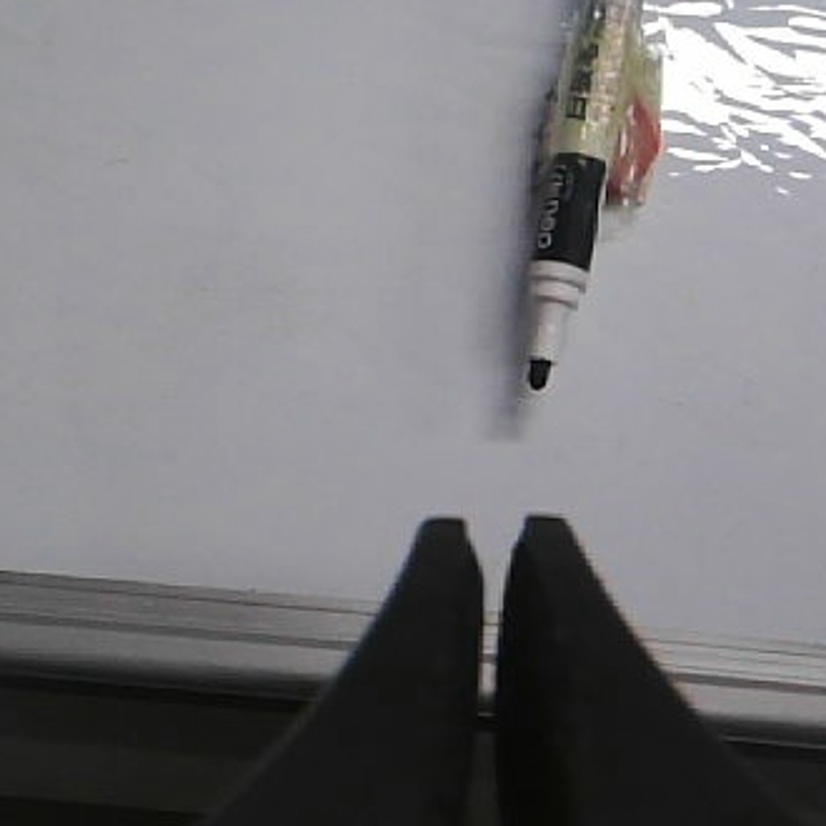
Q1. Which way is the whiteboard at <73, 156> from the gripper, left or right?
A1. The answer is left.

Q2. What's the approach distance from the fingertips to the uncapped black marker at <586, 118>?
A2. It's 7.7 inches.

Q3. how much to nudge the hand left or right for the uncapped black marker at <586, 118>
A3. 1.0 inches to the right.

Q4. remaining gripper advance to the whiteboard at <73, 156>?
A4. Around 8.2 inches to go.

